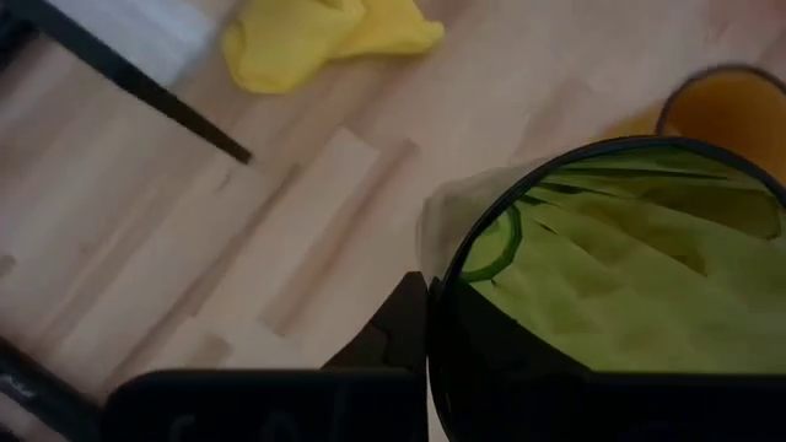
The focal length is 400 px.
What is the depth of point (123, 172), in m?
0.334
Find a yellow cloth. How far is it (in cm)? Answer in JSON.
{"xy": [290, 34], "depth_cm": 31.2}
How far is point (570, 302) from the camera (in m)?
0.144
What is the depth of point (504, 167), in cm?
35.6
